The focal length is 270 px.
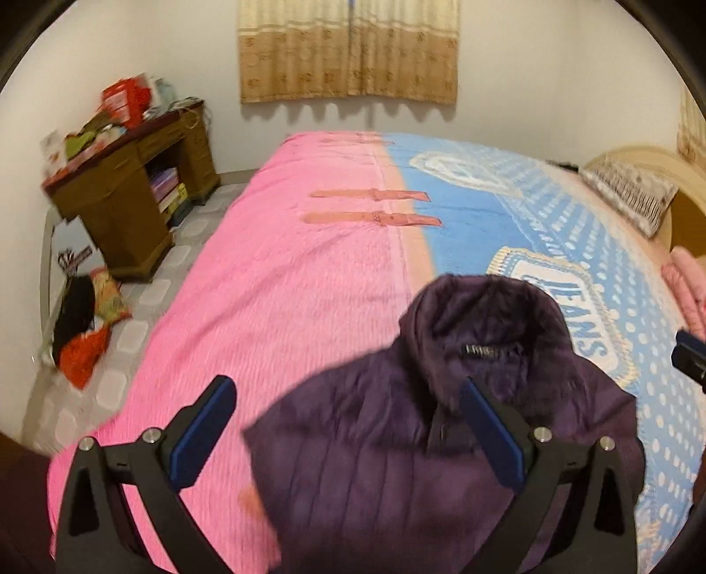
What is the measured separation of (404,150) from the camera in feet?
2.684

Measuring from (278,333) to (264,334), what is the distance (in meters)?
0.017

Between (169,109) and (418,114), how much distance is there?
64.77 inches

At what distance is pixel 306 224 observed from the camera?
48.5cm

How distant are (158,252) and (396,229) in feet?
4.564

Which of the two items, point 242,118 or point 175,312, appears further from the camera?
point 242,118

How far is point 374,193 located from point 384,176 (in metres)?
0.111

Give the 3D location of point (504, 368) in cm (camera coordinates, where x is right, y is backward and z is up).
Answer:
(17.9, -26.4, -7.5)

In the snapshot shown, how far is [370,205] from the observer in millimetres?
537

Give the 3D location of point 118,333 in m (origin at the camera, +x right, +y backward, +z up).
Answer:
(-1.085, -0.985, -0.154)

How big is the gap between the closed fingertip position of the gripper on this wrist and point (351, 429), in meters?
0.128

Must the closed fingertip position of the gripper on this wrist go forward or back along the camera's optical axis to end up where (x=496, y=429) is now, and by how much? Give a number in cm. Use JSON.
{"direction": "back", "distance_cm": 5.7}

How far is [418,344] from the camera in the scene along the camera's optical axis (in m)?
0.228

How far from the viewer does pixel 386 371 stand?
0.261 metres

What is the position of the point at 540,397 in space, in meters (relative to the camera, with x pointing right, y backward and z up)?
(0.196, -0.210, -0.096)

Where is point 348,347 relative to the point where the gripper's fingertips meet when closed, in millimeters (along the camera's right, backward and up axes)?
(5, -181, -19)

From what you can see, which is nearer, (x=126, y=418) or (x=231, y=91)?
(x=126, y=418)

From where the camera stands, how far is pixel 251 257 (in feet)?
1.392

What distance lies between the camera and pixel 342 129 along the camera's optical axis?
1.611 metres

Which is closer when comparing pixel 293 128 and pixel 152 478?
pixel 152 478

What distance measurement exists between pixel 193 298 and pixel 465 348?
0.371 metres

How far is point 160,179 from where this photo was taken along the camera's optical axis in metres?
1.239

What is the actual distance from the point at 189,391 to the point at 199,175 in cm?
183.4

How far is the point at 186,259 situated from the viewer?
1.321 m

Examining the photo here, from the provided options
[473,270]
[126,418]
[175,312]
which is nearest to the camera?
[126,418]

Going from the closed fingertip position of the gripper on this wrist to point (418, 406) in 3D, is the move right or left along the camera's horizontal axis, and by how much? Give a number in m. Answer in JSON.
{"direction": "right", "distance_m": 0.069}

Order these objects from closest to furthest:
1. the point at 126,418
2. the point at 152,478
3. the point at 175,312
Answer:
the point at 152,478 → the point at 126,418 → the point at 175,312
